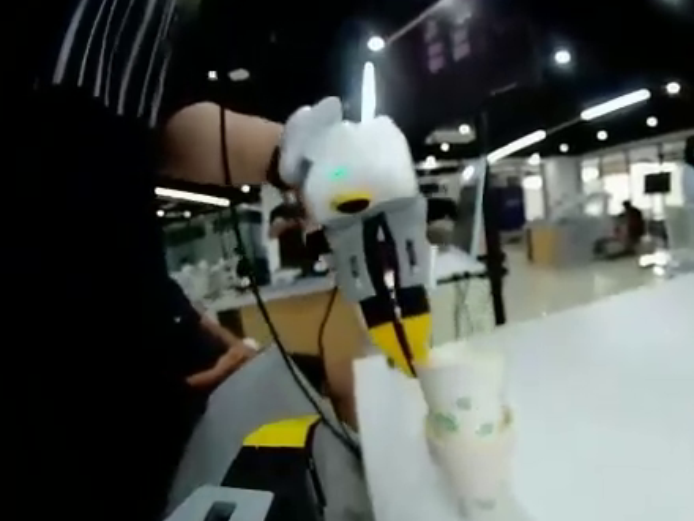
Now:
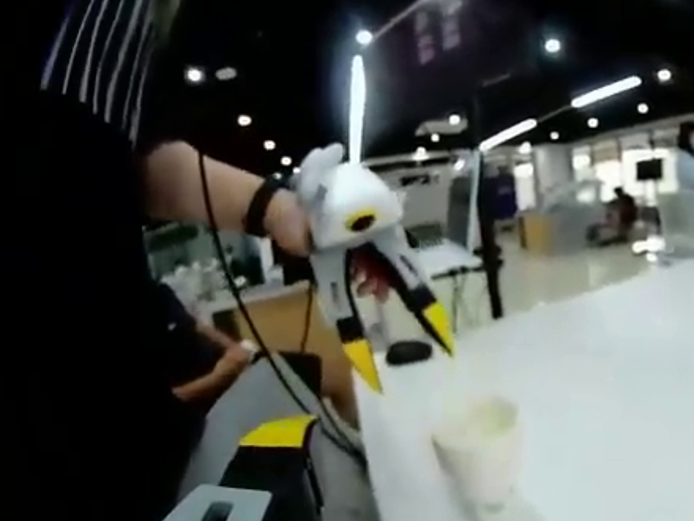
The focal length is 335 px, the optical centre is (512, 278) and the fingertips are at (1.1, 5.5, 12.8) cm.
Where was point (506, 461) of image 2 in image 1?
[499, 459]
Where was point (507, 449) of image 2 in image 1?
[500, 447]
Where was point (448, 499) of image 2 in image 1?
[439, 495]
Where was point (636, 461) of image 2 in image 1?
[632, 465]
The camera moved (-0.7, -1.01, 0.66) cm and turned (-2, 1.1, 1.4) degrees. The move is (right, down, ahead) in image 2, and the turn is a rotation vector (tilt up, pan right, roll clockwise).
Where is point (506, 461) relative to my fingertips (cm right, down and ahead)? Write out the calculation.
Same point in image 1: (499, 459)
Lens distortion: too large to triangulate
Depth by eye ≈ 22.2 cm
Right of the camera ≈ -0.5 cm
Down from the camera ≈ 13.6 cm
Offset = (right, down, depth) - fingertips = (-0.5, 13.6, 22.2) - (1.1, 5.5, 12.8) = (-1.6, 8.1, 9.4) cm
Between the fingers? no
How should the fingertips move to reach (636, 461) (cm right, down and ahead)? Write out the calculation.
Same point in image 1: (632, 465)
Lens distortion: noticeable, but triangulation still works here
With the camera's turn undone = (632, 465) rotated by (2, -1.1, -1.4) degrees = (627, 446)
Shift in y = 446 - 461 = -15 px
Pixels from centre = 446 - 278 = 168 px
Depth = (focal length * move down - pixels from centre * move ahead) / shift = (335 * (-1.01) - 168 * 0.66) / (-15) = (-338.35 - 110.88) / (-15) = -449.23 / (-15) = 29.9 cm
Right of the camera ≈ 13.1 cm
Down from the camera ≈ 19.4 cm
Offset = (right, down, depth) - fingertips = (13.1, 19.4, 29.9) - (1.1, 5.5, 12.8) = (12.0, 13.9, 17.1) cm
Between the fingers? no
